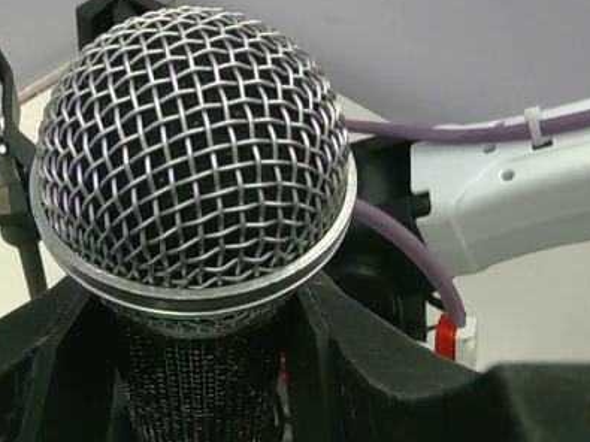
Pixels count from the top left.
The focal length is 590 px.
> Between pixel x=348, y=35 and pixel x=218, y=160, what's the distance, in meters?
0.736 meters
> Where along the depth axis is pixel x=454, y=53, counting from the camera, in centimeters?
71.7 centimeters
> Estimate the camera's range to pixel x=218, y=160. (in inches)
3.2 inches
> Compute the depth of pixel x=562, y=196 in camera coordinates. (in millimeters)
260 millimeters
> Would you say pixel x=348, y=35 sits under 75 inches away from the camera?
yes
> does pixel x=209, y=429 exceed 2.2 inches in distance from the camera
yes
